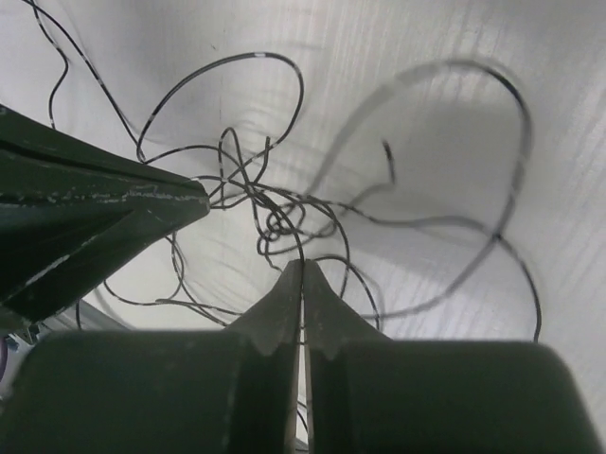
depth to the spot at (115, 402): 30 mm
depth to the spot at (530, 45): 111 mm
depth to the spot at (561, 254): 128 mm
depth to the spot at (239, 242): 199 mm
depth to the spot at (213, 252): 212 mm
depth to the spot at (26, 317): 123 mm
